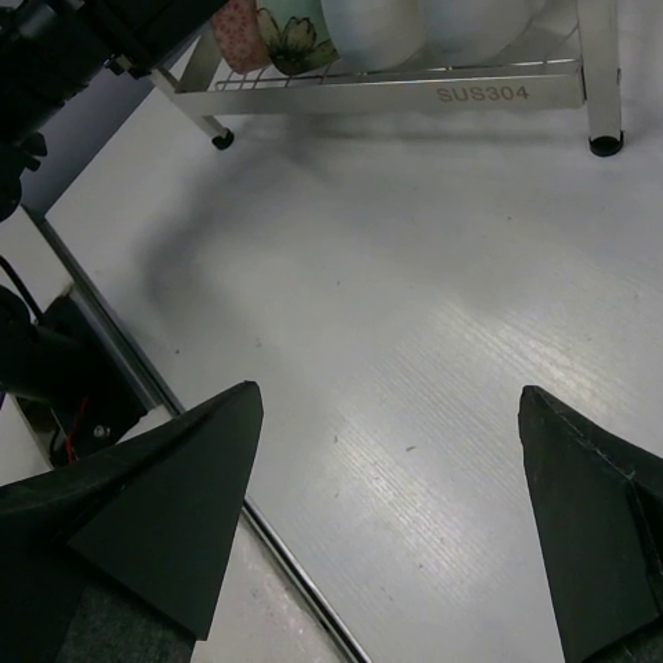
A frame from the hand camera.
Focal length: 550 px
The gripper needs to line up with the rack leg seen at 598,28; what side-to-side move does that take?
right: 0.111 m
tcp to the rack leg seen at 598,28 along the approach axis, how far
roughly 0.242 m
